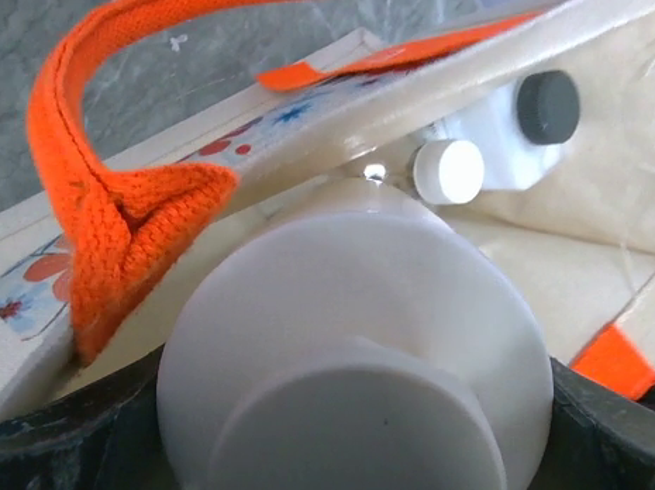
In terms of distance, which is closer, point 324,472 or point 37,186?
point 324,472

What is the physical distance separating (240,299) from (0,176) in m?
0.256

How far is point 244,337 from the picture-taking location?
0.091 m

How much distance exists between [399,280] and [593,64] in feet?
0.730

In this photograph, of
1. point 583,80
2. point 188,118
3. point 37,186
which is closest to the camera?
point 583,80

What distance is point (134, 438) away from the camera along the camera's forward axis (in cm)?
9.4

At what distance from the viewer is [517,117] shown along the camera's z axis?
268 mm

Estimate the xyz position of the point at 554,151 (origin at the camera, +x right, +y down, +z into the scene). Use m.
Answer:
(0.121, -0.050, 0.288)

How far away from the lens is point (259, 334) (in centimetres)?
9.0

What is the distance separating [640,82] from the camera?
0.243 meters

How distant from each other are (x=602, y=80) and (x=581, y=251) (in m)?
0.088

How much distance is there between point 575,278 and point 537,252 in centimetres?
2.6

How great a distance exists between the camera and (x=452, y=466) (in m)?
0.076

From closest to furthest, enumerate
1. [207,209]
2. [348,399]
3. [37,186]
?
[348,399], [207,209], [37,186]

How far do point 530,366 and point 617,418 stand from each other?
0.018 m

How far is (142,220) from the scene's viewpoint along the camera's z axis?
117 mm

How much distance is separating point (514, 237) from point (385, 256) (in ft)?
0.788

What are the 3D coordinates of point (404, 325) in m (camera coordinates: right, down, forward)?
(0.012, 0.013, 0.086)

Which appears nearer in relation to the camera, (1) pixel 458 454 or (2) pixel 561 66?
(1) pixel 458 454

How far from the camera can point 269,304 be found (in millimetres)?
91

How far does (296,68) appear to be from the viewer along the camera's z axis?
37.6 cm

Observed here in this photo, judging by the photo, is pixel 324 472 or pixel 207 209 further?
pixel 207 209

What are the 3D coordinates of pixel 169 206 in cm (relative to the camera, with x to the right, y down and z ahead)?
(-3.3, -0.8, 11.7)
